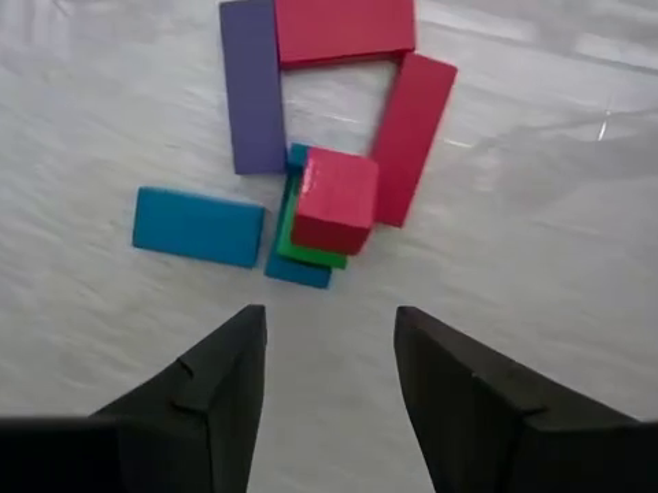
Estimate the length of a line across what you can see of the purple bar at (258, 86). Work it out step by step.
Real span ≈ 2.5 cm
Edge pixels: (226, 89), (281, 84)
Apparent span = √((281 - 226)² + (89 - 84)²) = 55 px
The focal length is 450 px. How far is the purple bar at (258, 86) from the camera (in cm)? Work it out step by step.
Depth = focal length × real span / apparent span = 450 × 2.5 / 55 = 20.5 cm
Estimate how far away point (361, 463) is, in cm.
24.7
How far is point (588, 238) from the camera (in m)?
0.220
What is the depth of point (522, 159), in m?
0.215
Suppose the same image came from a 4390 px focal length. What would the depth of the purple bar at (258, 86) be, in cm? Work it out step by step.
Depth = focal length × real span / apparent span = 4390 × 2.5 / 55 = 199.5 cm
